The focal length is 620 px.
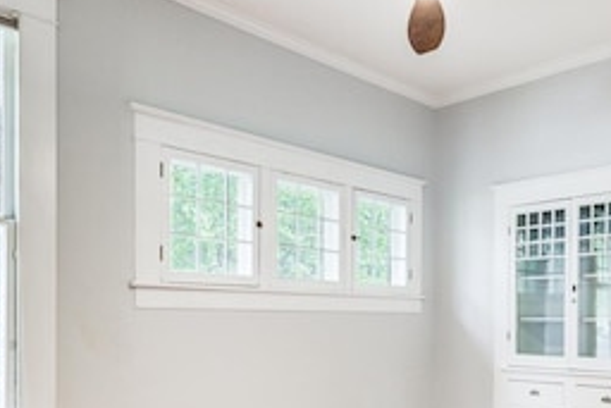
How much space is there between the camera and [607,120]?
4.12 metres

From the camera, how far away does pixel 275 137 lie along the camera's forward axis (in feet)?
14.5

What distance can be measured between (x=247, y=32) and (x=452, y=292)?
7.95 feet

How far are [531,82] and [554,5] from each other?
101cm

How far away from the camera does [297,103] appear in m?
4.58

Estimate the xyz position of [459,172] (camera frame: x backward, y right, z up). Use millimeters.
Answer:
(-5174, 1316, 254)

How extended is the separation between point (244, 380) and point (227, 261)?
2.48 ft

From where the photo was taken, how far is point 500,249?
4.70 m

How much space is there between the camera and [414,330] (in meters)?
4.97

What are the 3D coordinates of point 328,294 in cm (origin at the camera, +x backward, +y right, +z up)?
(-446, 19, -66)

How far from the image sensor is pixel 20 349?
3.33 m

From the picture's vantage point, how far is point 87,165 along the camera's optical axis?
145 inches

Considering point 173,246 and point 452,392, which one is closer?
point 173,246

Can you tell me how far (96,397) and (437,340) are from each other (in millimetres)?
2690

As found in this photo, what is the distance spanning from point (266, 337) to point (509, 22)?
2.56m

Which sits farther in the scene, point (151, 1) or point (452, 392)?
point (452, 392)

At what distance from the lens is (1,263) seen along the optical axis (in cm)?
339

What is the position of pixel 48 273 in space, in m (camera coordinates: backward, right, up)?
(-3.45, -1.20, -0.38)

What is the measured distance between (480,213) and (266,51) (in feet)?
6.45

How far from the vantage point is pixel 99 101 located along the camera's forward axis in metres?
3.79
